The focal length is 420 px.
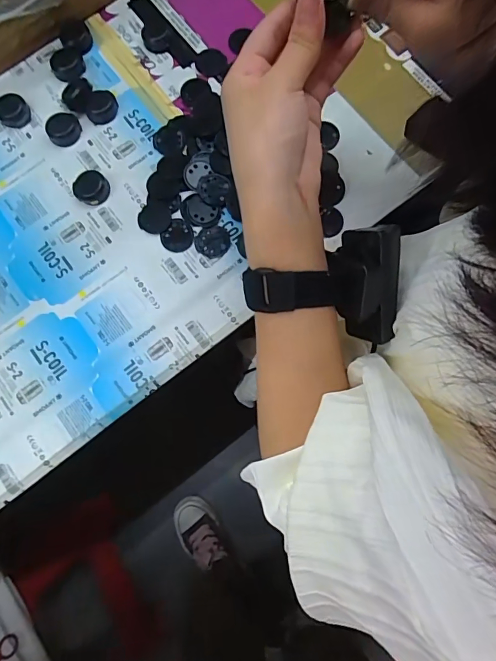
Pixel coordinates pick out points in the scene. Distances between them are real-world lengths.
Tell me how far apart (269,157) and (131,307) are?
19.8 centimetres

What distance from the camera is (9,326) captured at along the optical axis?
35.5cm

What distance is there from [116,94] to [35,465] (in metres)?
0.34

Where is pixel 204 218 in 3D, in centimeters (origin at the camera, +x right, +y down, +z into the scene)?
(-4.0, -10.0, 36.8)

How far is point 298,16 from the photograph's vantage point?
0.21 metres

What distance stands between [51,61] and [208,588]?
0.98 m

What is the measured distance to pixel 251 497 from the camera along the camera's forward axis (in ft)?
3.33

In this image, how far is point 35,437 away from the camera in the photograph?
13.34 inches

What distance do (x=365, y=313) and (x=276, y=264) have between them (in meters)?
0.06

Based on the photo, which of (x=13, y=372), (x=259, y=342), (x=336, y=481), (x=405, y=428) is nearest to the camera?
(x=405, y=428)

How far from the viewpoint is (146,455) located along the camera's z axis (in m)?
1.00

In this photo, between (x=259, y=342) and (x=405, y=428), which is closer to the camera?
(x=405, y=428)

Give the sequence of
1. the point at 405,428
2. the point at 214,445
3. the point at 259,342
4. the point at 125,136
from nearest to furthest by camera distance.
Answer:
1. the point at 405,428
2. the point at 259,342
3. the point at 125,136
4. the point at 214,445

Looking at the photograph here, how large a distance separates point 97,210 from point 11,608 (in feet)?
1.60

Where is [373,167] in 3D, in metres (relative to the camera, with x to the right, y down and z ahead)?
(0.116, -0.152, 0.386)

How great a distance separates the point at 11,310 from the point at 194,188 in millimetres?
194

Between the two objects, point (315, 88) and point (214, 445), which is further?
point (214, 445)

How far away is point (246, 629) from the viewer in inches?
34.14

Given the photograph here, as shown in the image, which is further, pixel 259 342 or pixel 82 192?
pixel 82 192

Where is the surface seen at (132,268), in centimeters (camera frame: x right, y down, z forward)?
(-10.3, -5.5, 36.6)

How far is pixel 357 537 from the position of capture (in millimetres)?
187

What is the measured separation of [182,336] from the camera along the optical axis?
1.166ft

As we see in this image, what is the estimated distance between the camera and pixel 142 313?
359 millimetres
